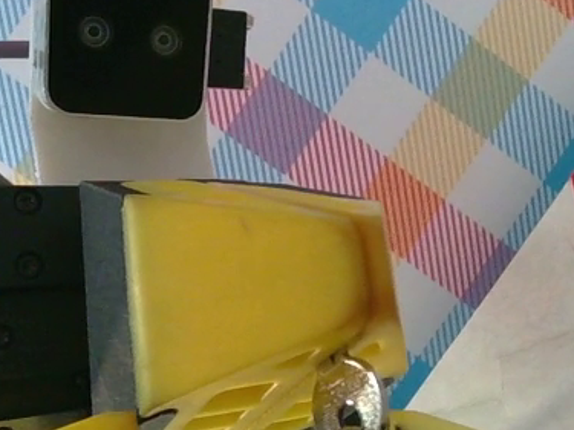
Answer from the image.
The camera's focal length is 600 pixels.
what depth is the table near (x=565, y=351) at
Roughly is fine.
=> 51 cm
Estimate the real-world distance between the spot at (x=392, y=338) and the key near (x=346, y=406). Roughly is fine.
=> 1 cm
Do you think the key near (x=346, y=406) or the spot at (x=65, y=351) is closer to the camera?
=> the key near (x=346, y=406)
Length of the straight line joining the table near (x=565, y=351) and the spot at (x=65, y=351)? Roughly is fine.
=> 47 cm
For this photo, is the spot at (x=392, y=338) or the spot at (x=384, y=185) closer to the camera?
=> the spot at (x=392, y=338)
